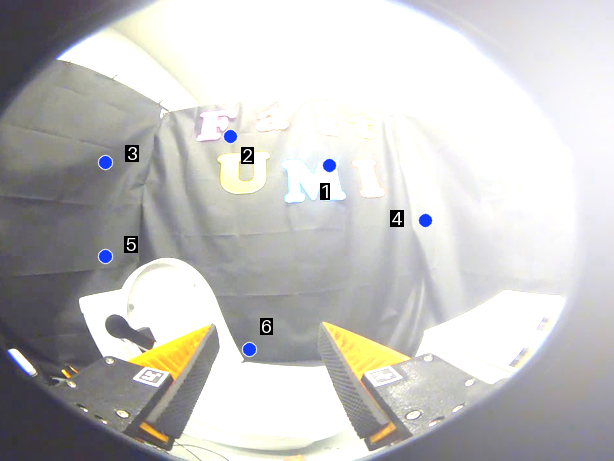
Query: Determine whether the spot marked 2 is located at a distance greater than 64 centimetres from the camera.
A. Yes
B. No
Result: A.
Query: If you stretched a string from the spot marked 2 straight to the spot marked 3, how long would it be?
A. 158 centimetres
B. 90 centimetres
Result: B.
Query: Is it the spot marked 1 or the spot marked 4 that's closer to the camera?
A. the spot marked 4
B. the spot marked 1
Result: A.
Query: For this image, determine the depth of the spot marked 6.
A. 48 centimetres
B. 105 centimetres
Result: B.
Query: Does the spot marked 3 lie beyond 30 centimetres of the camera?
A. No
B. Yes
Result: B.
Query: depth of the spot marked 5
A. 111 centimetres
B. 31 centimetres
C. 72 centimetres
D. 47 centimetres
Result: C.
